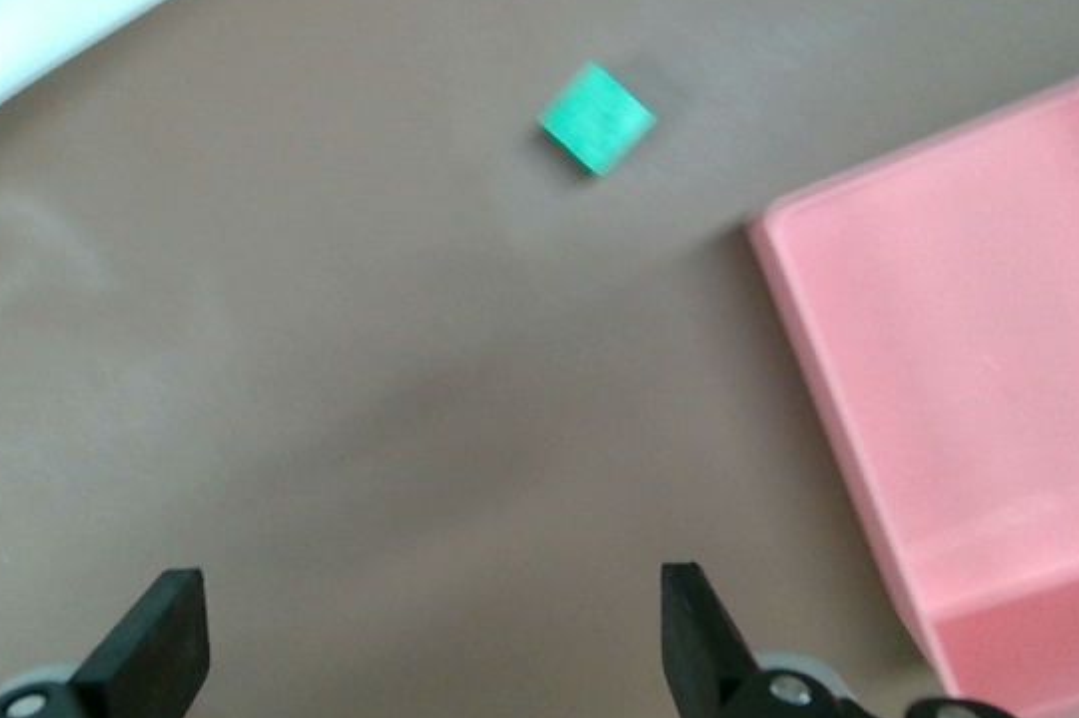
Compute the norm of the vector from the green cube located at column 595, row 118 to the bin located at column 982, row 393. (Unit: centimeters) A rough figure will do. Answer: 31
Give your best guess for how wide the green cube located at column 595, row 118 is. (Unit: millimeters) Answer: 54
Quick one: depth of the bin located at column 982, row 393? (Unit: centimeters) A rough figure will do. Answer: 50
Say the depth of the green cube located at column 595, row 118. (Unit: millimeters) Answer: 463
